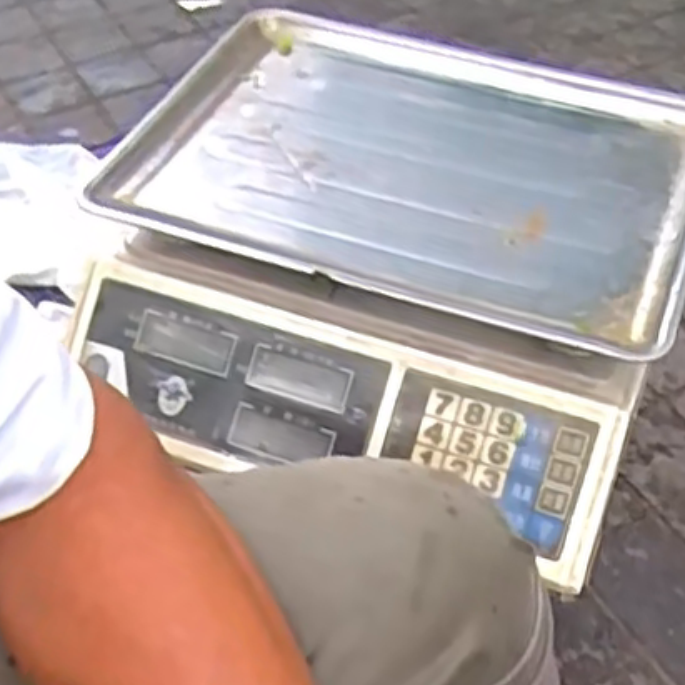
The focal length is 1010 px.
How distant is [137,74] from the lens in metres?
1.598

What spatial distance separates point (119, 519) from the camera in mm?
323

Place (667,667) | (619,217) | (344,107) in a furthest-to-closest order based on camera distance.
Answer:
(667,667) > (344,107) > (619,217)

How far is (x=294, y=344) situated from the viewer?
0.564m

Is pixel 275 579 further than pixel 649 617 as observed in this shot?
No

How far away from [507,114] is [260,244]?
7.95 inches

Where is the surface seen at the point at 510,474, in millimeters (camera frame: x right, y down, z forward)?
(88, 69, 519)

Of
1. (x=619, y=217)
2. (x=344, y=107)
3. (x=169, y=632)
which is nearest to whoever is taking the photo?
(x=169, y=632)

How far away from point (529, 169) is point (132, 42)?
121.8 cm

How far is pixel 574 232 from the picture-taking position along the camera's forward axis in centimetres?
57.1

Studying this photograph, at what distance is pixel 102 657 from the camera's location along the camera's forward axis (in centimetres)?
31.0

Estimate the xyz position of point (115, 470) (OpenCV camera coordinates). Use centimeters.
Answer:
(-7.4, 4.2, 33.3)

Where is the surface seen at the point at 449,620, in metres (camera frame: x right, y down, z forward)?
(0.038, 0.100, 0.357)

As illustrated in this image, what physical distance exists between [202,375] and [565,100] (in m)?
0.295

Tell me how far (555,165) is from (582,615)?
1.490 feet

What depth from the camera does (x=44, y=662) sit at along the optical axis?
32.2cm

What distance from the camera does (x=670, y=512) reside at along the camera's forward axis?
3.194 feet

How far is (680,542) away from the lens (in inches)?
37.48

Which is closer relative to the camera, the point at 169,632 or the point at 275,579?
the point at 169,632

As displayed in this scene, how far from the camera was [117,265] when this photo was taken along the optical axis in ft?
1.964

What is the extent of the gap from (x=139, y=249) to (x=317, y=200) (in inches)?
4.25

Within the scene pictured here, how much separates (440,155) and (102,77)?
3.669 ft

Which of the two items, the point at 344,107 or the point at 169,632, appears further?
the point at 344,107
